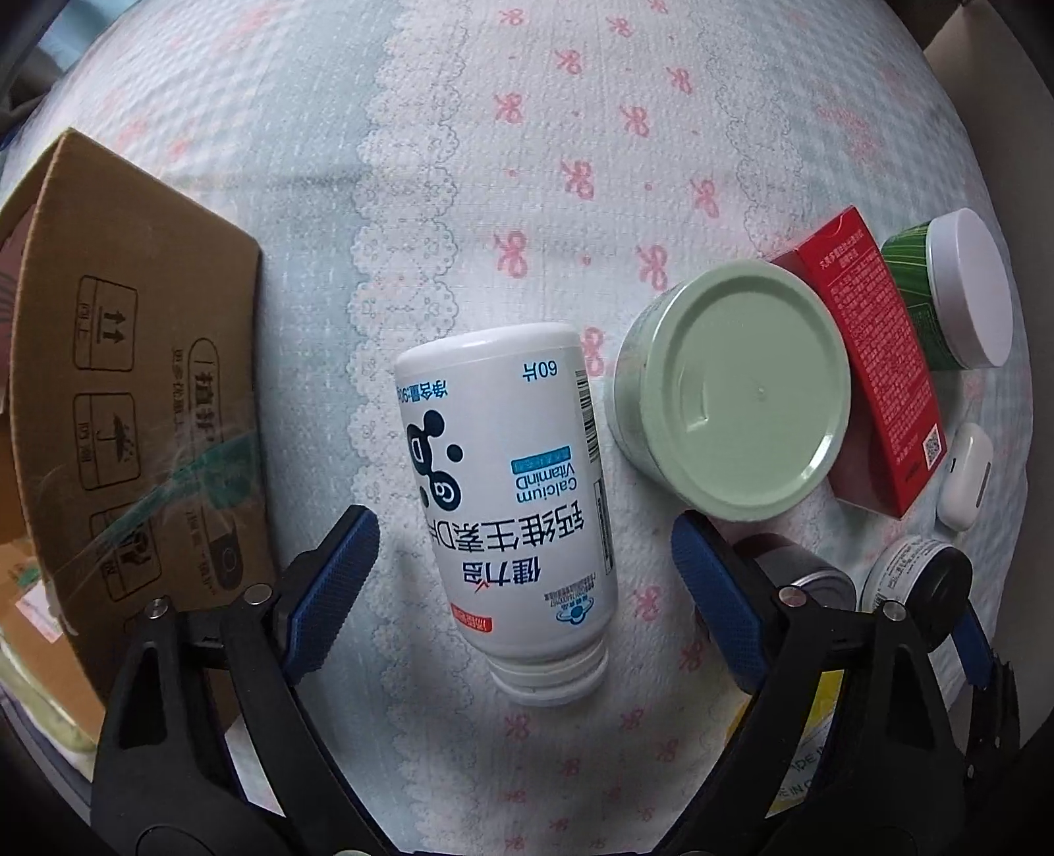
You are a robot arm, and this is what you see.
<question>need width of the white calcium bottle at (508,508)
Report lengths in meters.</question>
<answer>about 0.04 m</answer>
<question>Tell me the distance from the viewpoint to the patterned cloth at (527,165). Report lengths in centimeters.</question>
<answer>about 12 cm</answer>
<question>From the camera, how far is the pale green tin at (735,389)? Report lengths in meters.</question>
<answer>about 0.09 m</answer>
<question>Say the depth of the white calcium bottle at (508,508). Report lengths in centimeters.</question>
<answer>about 8 cm</answer>
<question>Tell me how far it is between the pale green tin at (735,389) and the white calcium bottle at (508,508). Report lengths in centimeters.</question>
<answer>about 6 cm</answer>
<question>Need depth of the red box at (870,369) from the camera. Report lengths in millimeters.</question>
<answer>about 90 mm</answer>
